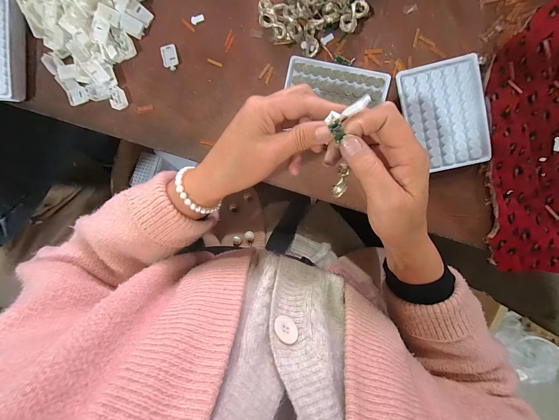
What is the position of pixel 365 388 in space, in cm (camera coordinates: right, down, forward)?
(6.6, 13.8, 19.4)

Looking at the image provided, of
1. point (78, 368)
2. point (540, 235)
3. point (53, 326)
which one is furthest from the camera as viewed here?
point (540, 235)

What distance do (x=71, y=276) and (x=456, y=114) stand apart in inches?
18.57

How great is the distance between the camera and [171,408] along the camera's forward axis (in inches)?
6.25

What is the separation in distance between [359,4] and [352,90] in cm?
9.6

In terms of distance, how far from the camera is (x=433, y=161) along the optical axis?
1.056ft

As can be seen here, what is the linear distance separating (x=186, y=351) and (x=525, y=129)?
44.0 centimetres

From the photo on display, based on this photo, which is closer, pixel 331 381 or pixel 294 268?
pixel 331 381

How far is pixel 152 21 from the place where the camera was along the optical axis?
0.346 meters

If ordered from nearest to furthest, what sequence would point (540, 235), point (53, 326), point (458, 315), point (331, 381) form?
point (331, 381)
point (53, 326)
point (458, 315)
point (540, 235)

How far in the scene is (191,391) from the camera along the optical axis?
0.546 ft

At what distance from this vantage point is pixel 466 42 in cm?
31.6

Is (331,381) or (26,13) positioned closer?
(331,381)

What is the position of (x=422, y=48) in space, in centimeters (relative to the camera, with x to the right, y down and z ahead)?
(18.3, -20.6, 32.2)

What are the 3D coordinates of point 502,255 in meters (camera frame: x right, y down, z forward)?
(0.291, 0.060, 0.329)

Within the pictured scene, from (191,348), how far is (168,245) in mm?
121

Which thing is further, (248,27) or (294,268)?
(248,27)

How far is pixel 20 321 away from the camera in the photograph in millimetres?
216

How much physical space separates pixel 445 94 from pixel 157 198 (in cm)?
36.0

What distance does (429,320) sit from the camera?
267 mm

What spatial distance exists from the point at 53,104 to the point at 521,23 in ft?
2.075

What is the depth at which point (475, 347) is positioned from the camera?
26.3 cm

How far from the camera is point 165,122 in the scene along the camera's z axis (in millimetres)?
354
